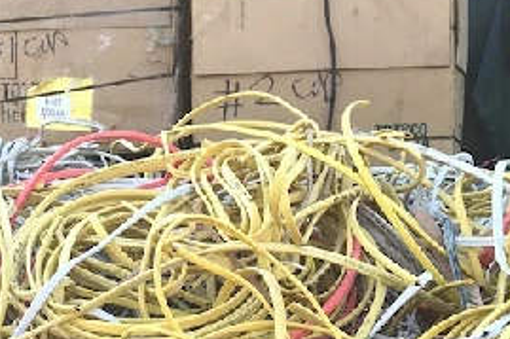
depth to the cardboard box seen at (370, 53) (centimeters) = 495.2
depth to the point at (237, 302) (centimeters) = 282.9
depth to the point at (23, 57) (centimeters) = 524.5
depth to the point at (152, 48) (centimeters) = 512.5
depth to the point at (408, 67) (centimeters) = 494.1
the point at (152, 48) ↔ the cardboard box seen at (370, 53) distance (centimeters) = 84.7
